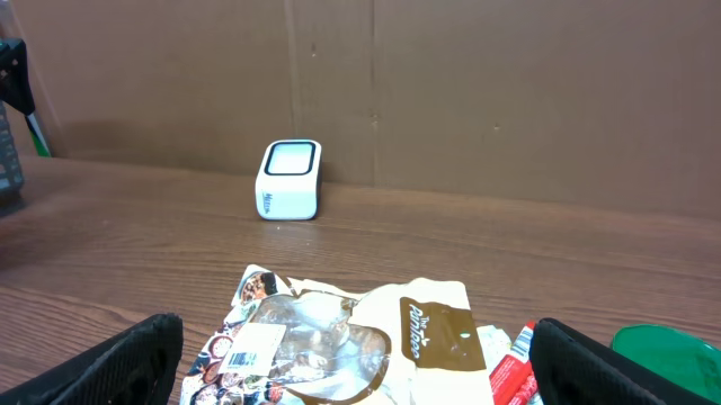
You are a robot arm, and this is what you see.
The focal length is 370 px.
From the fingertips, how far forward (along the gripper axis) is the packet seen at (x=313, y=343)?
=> ~5.8 in
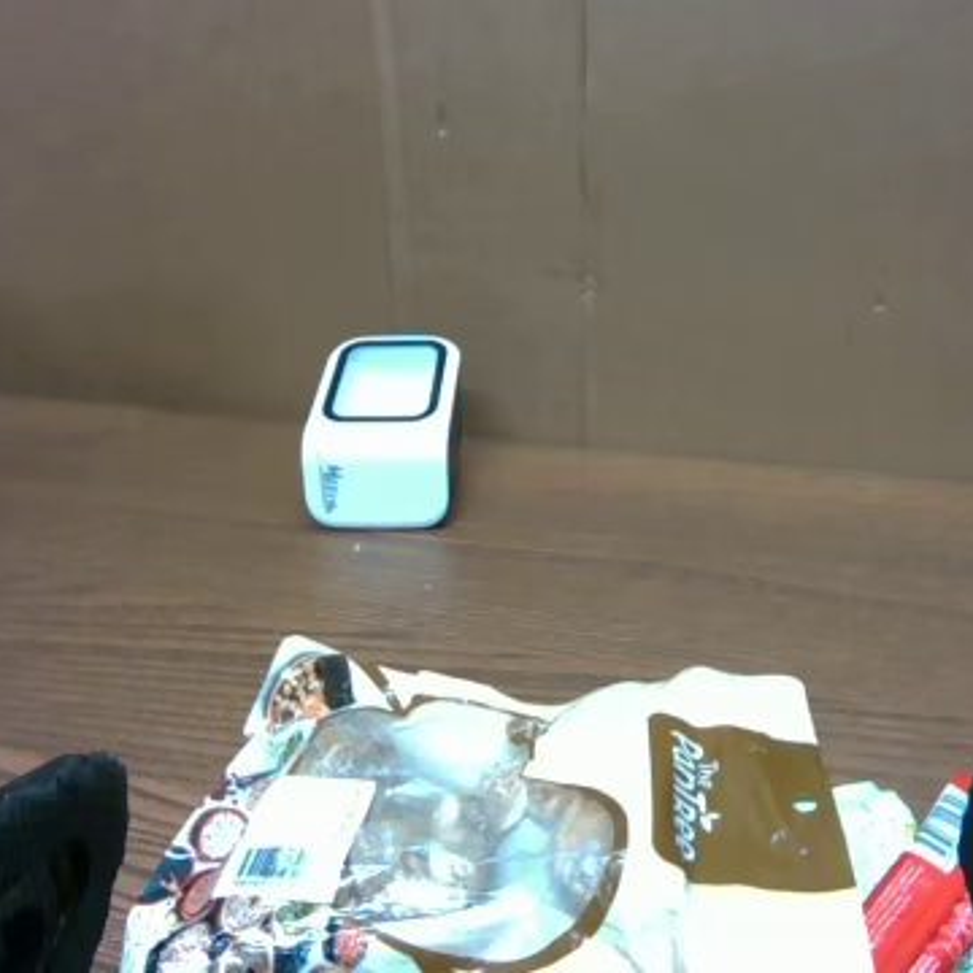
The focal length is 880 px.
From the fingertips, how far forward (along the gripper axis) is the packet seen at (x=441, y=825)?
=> ~5.8 in
